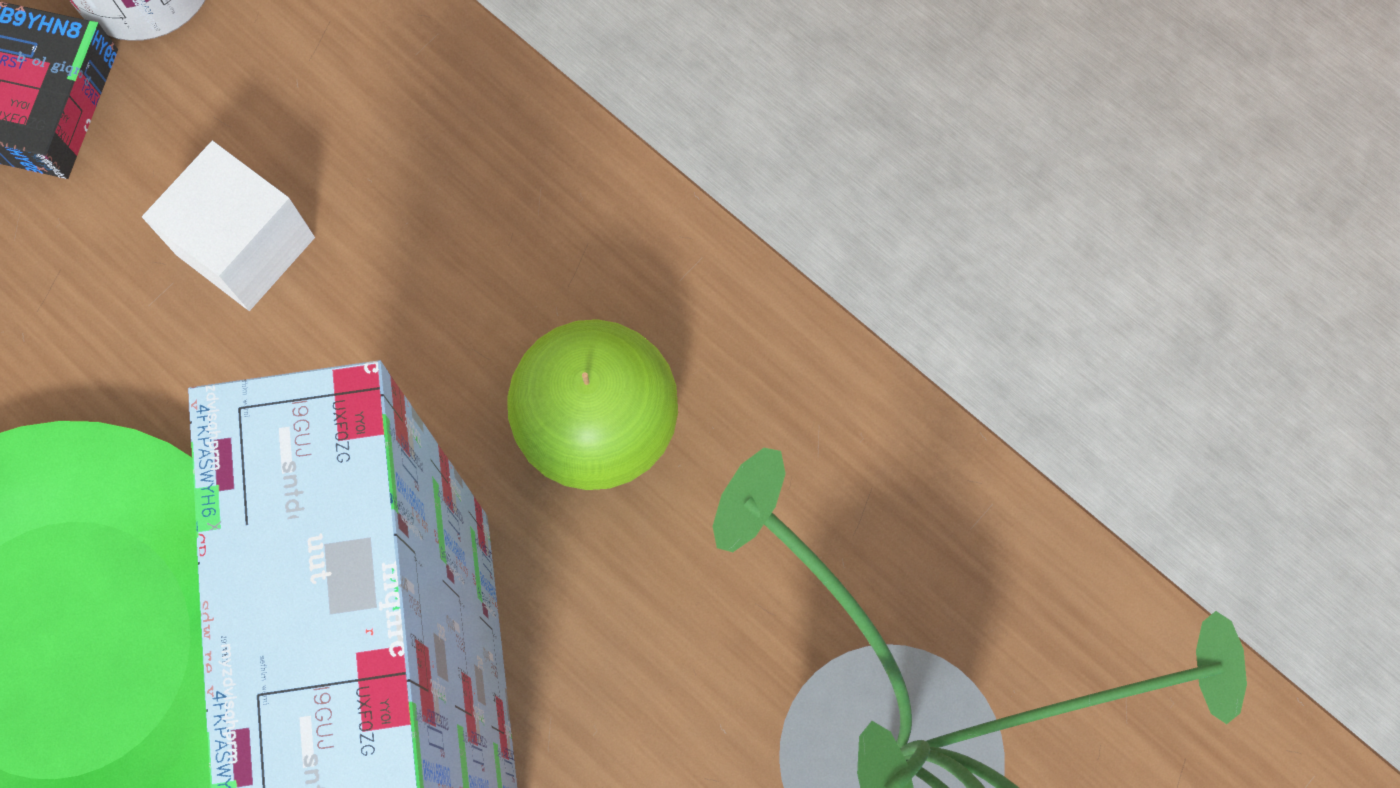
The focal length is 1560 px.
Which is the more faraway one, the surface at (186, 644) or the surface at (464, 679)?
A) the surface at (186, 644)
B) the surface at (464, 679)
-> A) the surface at (186, 644)
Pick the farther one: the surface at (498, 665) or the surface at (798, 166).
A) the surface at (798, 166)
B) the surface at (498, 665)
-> A) the surface at (798, 166)
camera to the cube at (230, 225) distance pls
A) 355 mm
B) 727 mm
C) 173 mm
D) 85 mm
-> B) 727 mm
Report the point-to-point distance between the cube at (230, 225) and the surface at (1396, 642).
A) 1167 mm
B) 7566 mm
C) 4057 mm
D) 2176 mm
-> A) 1167 mm
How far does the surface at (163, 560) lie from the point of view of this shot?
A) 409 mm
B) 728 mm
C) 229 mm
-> B) 728 mm
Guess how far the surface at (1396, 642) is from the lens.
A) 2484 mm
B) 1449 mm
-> B) 1449 mm
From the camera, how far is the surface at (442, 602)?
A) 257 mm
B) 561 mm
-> B) 561 mm
